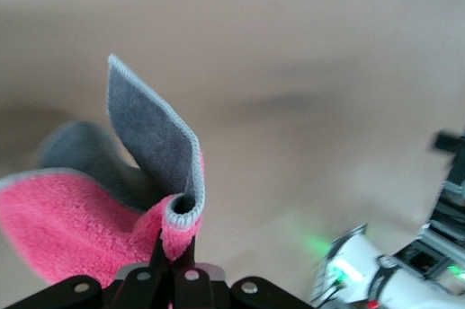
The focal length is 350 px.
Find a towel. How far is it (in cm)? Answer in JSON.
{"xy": [88, 214], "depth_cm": 18.5}
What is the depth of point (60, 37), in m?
0.373
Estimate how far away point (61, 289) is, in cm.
10.7
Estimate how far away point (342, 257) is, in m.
1.011
